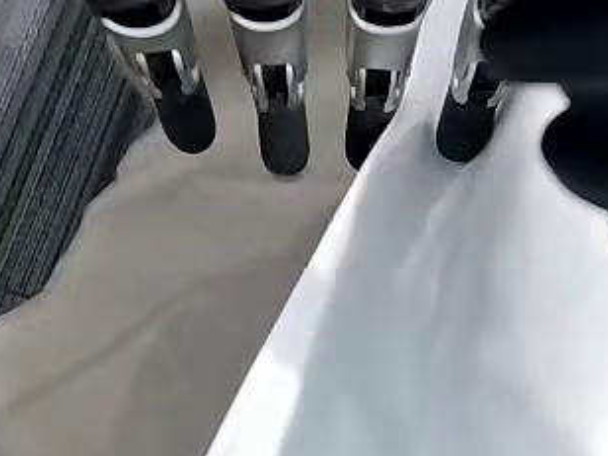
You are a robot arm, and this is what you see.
**For this image, is the camera closer to the point at (530, 141) or not, when compared with the point at (253, 28)? True or false?**
False.

**Need to know the nearer one: the point at (472, 158) or the point at (378, 72).**
point at (378, 72)

**How far is the point at (344, 360) from me, looking through this camera? Report lengths in centimeters. Number only.**
15.0

